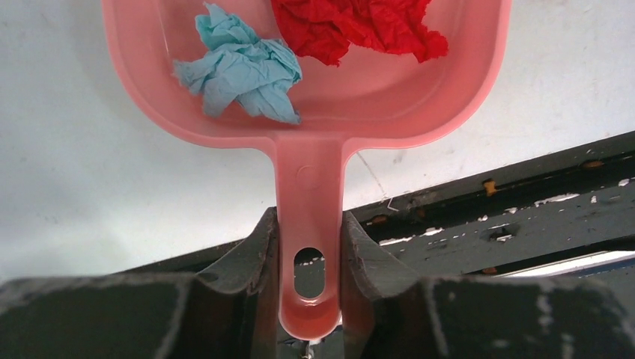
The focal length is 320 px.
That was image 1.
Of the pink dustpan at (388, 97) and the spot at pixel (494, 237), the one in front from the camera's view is the pink dustpan at (388, 97).
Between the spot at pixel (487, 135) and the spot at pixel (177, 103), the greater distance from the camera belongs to the spot at pixel (487, 135).
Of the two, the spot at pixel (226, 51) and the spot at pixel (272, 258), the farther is the spot at pixel (226, 51).
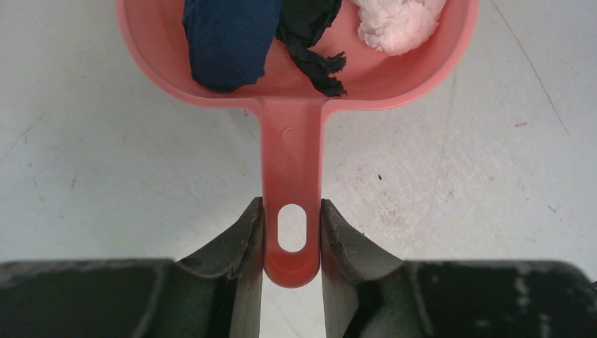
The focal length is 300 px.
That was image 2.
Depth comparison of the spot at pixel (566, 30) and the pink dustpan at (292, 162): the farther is the spot at pixel (566, 30).
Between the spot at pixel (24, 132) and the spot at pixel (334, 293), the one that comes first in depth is the spot at pixel (334, 293).
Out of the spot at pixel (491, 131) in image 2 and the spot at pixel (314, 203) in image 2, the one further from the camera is the spot at pixel (491, 131) in image 2.
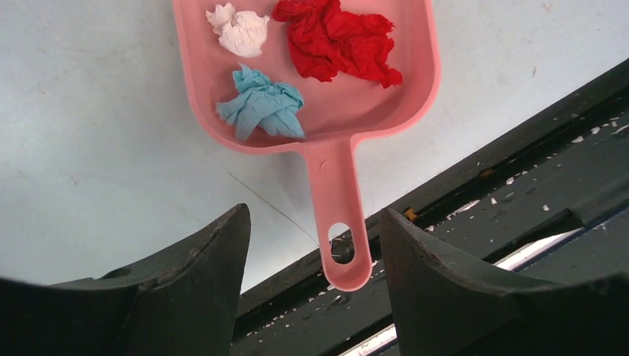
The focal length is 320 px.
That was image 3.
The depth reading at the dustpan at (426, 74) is nineteen centimetres.
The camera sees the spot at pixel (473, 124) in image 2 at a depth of eighteen centimetres.
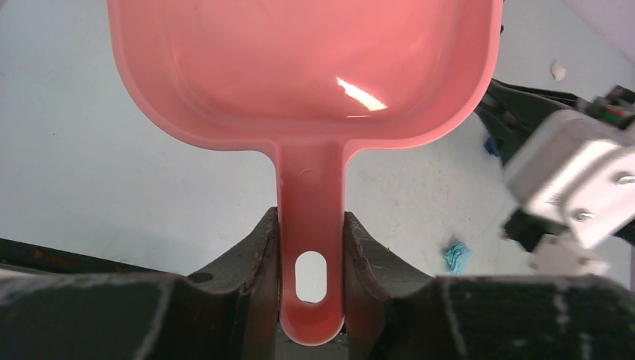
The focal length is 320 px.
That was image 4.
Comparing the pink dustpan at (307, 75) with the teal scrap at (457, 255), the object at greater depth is the teal scrap.
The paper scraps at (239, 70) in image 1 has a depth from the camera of twelve centimetres.
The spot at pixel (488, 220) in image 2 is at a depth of nineteen centimetres.
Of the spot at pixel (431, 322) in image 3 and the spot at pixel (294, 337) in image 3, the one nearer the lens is the spot at pixel (431, 322) in image 3.
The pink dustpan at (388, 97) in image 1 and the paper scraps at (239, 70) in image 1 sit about seven centimetres from each other.
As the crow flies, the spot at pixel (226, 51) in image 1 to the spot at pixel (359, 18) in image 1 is six centimetres.
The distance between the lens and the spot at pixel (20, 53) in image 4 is twenty-eight centimetres.
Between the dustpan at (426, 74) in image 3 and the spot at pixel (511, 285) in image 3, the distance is sixteen centimetres.
